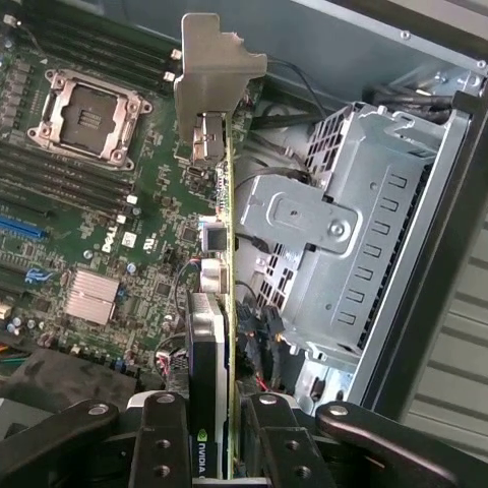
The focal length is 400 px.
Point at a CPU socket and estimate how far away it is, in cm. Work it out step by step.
Pixel: (90, 114)
Edge pixels: (45, 106), (132, 133)
Span in pixels = √((132 - 45)² + (133 - 106)²) = 91 px
Physical span ≈ 8.4 cm
Depth = focal length · physical span / span in pixels = 400 · 8.4 / 91 = 36.9 cm
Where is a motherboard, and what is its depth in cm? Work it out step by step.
Pixel: (61, 203)
Edge pixels: (33, 341), (112, 23)
Span in pixels = √((112 - 33)² + (341 - 23)²) = 328 px
Physical span ≈ 30.9 cm
Depth = focal length · physical span / span in pixels = 400 · 30.9 / 328 = 37.7 cm
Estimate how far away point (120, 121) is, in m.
0.369
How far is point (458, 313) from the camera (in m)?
0.409
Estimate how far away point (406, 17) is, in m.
0.230
